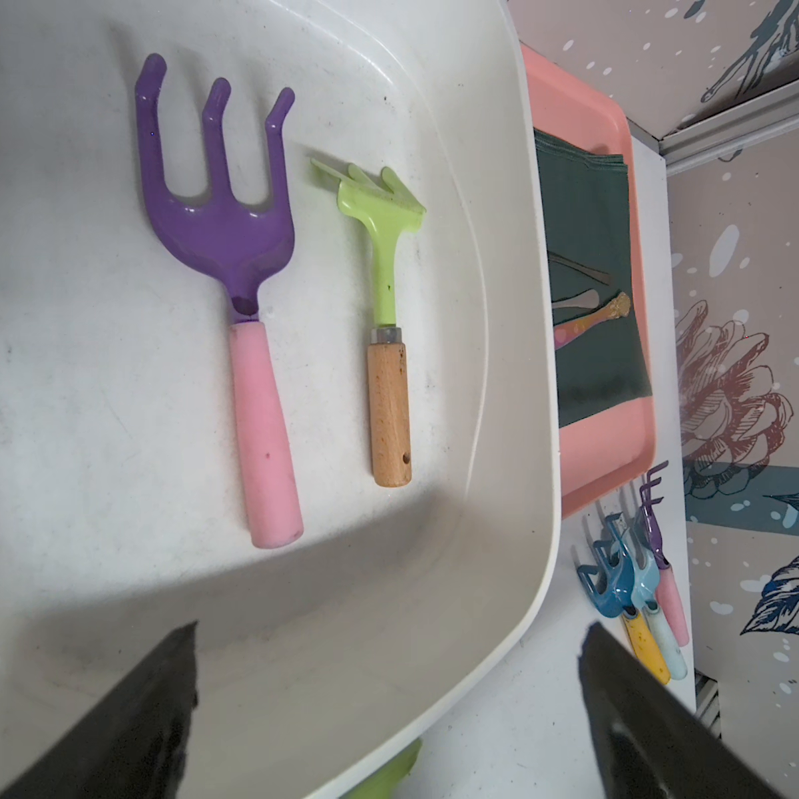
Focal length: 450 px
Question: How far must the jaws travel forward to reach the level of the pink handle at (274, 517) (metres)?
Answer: That'd be 0.102 m.

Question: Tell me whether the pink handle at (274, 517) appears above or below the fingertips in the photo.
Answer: The pink handle at (274, 517) appears above the fingertips in the photo.

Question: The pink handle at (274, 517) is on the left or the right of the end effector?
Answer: Left, that's it.

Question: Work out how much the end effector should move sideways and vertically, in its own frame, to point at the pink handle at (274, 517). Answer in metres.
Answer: The gripper should go 0.054 m left and 0.059 m down.

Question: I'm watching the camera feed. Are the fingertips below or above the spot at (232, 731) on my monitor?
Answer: In the 2D image, the fingertips are above the spot at (232, 731).

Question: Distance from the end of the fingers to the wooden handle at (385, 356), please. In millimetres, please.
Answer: approx 177 mm

